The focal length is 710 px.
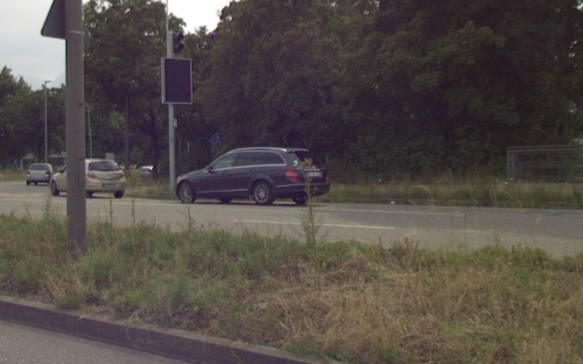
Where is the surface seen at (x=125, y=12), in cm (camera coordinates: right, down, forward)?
(-954, -954, 3956)

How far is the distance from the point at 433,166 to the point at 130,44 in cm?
2303

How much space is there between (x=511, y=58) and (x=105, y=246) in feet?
68.0

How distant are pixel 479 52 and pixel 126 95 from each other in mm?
23549

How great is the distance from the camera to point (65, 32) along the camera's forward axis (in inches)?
301

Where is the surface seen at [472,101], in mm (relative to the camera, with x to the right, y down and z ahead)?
(5534, -2499, 23718)

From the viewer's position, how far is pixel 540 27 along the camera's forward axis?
2245cm

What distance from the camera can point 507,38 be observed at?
22.4 metres

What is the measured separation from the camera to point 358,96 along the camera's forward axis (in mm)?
26223

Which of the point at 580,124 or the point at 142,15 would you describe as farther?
the point at 142,15

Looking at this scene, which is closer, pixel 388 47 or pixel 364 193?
pixel 364 193

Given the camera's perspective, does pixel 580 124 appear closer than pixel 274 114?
Yes

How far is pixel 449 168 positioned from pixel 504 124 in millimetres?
2328

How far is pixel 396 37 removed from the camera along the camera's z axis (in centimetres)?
2355

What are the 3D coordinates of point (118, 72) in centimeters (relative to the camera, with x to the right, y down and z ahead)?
(-1028, -635, 4097)

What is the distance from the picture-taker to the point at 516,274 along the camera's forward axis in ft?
19.5

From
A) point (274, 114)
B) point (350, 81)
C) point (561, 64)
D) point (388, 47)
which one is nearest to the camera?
point (561, 64)

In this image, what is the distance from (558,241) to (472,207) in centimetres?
849

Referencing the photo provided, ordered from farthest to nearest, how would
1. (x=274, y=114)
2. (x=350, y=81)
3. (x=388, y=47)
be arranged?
(x=274, y=114), (x=350, y=81), (x=388, y=47)

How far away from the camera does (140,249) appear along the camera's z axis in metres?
7.98

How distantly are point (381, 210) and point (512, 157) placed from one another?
9969 mm

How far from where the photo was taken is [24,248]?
8564mm

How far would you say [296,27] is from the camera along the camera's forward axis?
31.0 m
